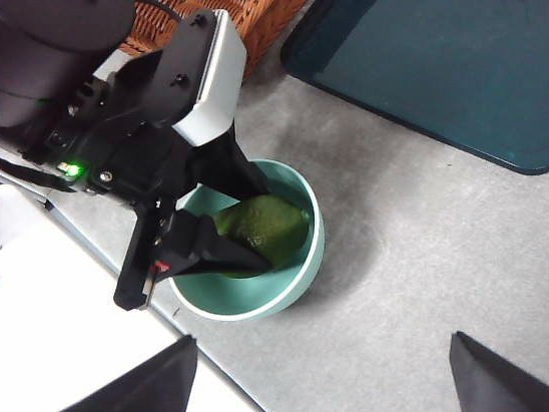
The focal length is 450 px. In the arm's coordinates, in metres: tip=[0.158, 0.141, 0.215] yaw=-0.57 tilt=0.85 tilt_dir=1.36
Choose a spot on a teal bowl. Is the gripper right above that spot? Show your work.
Teal bowl: pixel (216, 296)
Spot straight below the gripper: (433, 401)
Offset right in the picture ≈ -0.143 m
Offset up in the picture ≈ 0.071 m
Picture right, in the arm's axes = (cos(yaw), sin(yaw)) = (cos(-0.57), sin(-0.57)) = (0.842, -0.540)
Picture up, in the arm's axes = (-sin(yaw), cos(yaw)) = (0.540, 0.842)
Move = offset right · picture right + offset up · picture up = -0.143 · (0.842, -0.540) + 0.071 · (0.540, 0.842) = (-0.082, 0.137) m
Target = tip + move = (0.158, 0.141) + (-0.082, 0.137) = (0.076, 0.278) m
Distance to move = √((-0.082)² + 0.137²) = 0.160 m
Lined up (within 0.02 m)? 0.160 ≥ 0.02, so no
